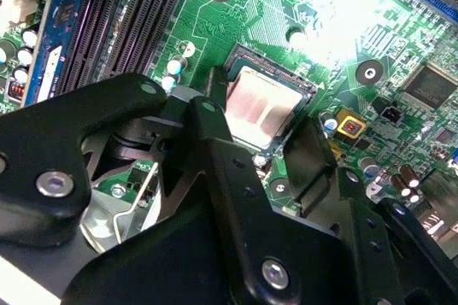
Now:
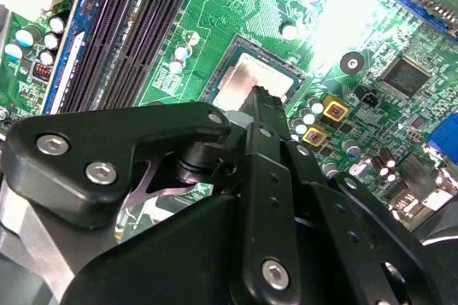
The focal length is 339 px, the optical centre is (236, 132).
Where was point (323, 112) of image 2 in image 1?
[337, 128]
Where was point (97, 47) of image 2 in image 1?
[79, 62]
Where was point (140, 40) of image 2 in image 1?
[127, 53]
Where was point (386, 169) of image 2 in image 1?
[409, 189]
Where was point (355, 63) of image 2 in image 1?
[372, 73]
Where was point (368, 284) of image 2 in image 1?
on the gripper
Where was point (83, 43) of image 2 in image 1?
[62, 59]
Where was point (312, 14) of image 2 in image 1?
[323, 19]
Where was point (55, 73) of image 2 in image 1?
[28, 92]
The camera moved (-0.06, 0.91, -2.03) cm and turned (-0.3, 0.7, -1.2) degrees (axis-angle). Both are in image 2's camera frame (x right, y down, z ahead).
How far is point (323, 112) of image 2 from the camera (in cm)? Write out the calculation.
Same point in image 1: (337, 128)
Lens distortion: small
With the camera's turn undone = (337, 128) rotated by (0.3, -0.7, 1.2) degrees = (333, 128)
Parallax in y = 128 − 112 = 16 px
Pixels from centre = 128 − 132 = -4 px
Depth = (focal length × move down − pixels from centre × move ahead) / parallax = (339 × 0.91 − (-4) × (-2.03)) / 16 = (308.49 − 8.12) / 16 = 300.37 / 16 = 18.8 cm
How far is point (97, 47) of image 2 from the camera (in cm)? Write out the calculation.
Same point in image 1: (79, 62)
Lens distortion: small
With the camera's turn undone = (79, 62) rotated by (0.3, -0.7, 1.2) degrees = (75, 56)
Parallax in x = 75 − 97 = -22 px
Pixels from centre = 75 − 236 = -161 px
Depth = (focal length × move right − pixels from centre × move ahead) / parallax = (339 × (-0.06) − (-161) × (-2.03)) / (-22) = (-20.34 − 326.83) / (-22) = -347.17 / (-22) = 15.8 cm
